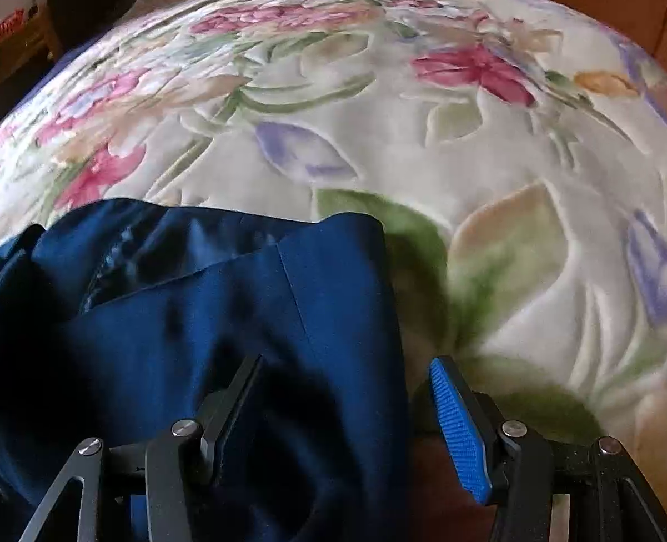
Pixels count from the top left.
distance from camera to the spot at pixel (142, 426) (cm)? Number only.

12.5

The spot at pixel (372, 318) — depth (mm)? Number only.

136

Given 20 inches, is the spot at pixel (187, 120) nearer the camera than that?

yes

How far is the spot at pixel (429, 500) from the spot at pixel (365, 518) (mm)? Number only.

30

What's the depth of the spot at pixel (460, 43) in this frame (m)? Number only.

0.336

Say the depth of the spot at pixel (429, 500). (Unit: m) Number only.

0.108

